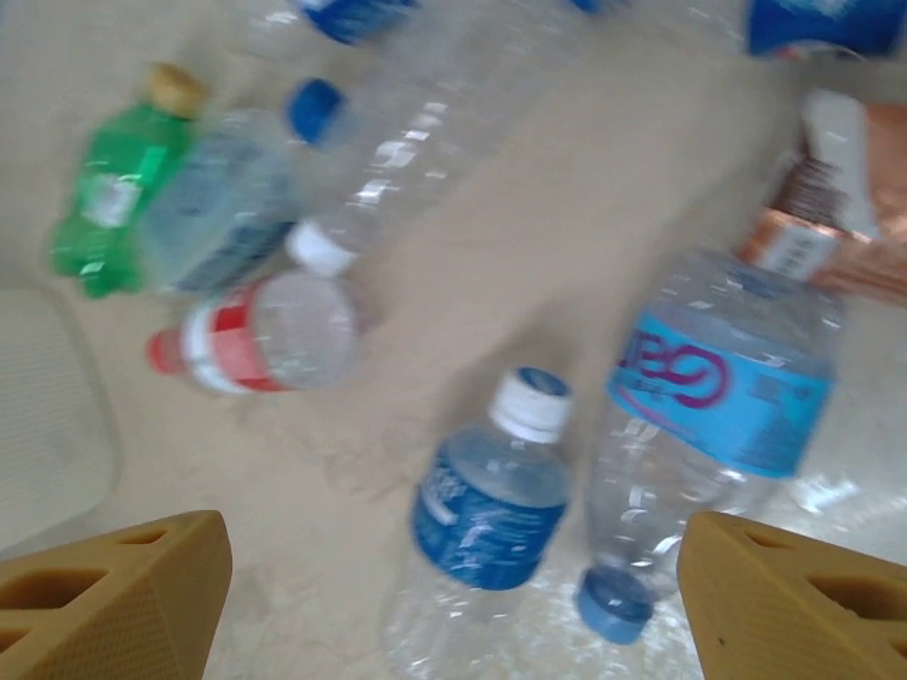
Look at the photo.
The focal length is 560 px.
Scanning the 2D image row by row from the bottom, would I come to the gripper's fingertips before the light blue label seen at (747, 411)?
Yes.
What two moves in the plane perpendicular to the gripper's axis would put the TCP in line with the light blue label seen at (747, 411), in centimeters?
Move the gripper 9.6 cm right and 3.2 cm down.
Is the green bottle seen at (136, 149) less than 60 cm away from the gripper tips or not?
yes
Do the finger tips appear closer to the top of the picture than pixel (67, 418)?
No.
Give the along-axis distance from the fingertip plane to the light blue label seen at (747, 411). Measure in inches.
3.4 in or so.
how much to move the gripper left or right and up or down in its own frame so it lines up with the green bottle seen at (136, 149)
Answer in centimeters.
The in-plane displacement from the gripper axis to the green bottle seen at (136, 149) amounts to 18.6 cm left and 2.5 cm up.
